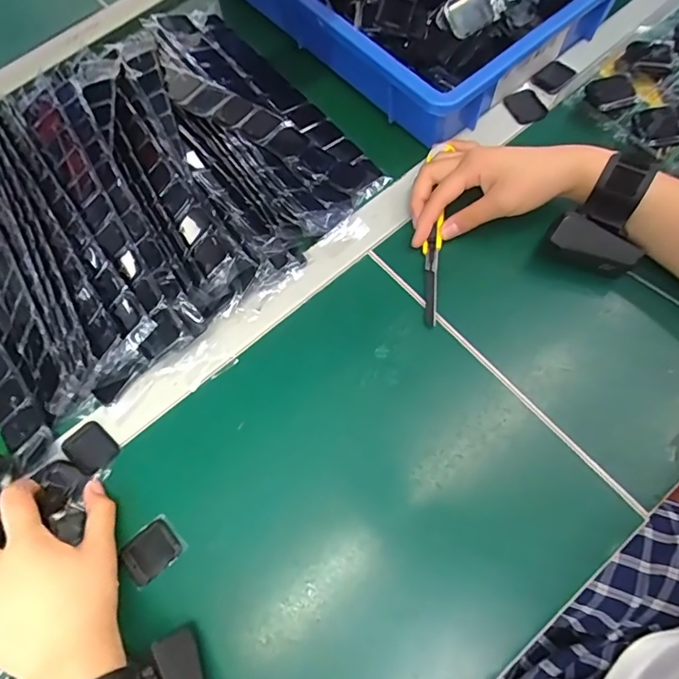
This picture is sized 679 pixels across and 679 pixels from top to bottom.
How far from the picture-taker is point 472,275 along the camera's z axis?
0.442 m

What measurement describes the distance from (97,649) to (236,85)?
0.517 metres

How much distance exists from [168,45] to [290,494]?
502mm

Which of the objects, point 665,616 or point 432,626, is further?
point 432,626

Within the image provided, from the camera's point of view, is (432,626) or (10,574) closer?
(10,574)

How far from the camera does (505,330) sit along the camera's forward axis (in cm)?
44.8

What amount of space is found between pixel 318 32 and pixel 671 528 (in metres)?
0.580

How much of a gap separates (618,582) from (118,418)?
0.444m

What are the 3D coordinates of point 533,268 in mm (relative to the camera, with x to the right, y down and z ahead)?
(171, -63, 427)

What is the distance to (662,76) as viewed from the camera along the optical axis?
18.98 inches

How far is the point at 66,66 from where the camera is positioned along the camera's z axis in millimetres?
529

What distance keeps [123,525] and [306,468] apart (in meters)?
0.162

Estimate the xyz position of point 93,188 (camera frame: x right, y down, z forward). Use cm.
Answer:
(-22.3, -13.7, 44.0)

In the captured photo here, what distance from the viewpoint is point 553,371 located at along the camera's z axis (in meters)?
0.442

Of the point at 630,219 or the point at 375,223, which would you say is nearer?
the point at 630,219

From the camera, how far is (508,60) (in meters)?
0.442

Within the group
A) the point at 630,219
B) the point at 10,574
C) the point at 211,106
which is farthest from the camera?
the point at 211,106

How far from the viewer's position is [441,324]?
0.415 metres

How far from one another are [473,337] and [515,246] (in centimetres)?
9.0

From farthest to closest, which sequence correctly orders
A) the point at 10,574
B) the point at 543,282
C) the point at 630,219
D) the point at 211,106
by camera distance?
1. the point at 211,106
2. the point at 543,282
3. the point at 630,219
4. the point at 10,574

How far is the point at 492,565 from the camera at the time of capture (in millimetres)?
498

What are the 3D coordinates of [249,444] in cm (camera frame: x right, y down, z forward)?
(-8.1, 9.5, 44.1)

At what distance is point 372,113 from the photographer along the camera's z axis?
1.753 ft
